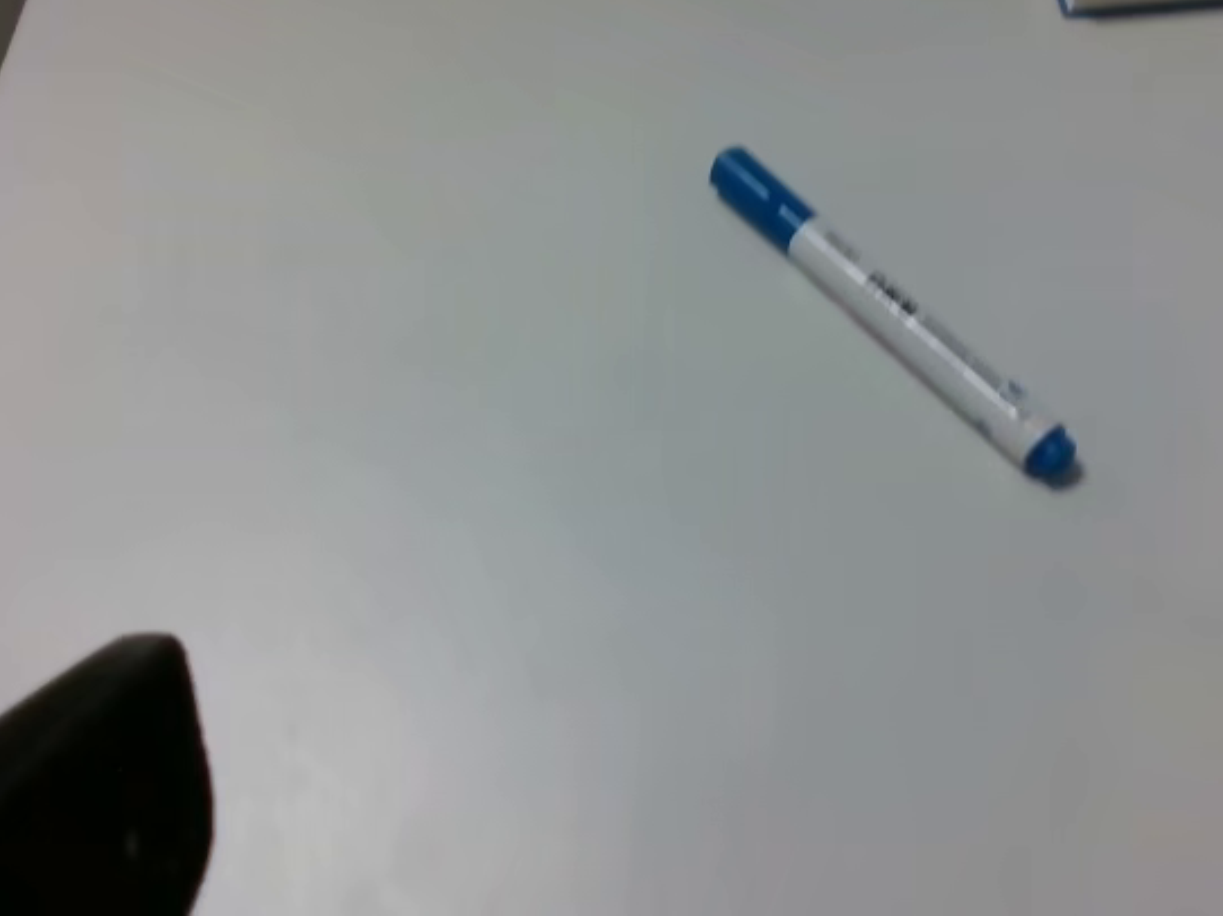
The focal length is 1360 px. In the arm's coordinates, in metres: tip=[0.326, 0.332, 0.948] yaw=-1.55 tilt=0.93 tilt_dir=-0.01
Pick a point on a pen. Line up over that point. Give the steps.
Pen: pixel (966, 384)
Spot straight below the gripper: below the picture
Offset right in the picture ≈ 0.075 m
Offset up in the picture ≈ 0.150 m
Picture right, in the arm's axes = (cos(yaw), sin(yaw)) = (cos(-1.55), sin(-1.55)) = (0.021, -1.000)
Picture up, in the arm's axes = (-sin(yaw), cos(yaw)) = (1.000, 0.021)
Move = offset right × picture right + offset up × picture up = 0.075 × (0.021, -1.000) + 0.150 × (1.000, 0.021) = (0.152, -0.072) m
New position = tip + move = (0.326, 0.332) + (0.152, -0.072) = (0.478, 0.260) m
Distance to move = √(0.152² + (-0.072)²) = 0.168 m
Already lined up (within 0.02 m)? 0.168 ≥ 0.02, so no
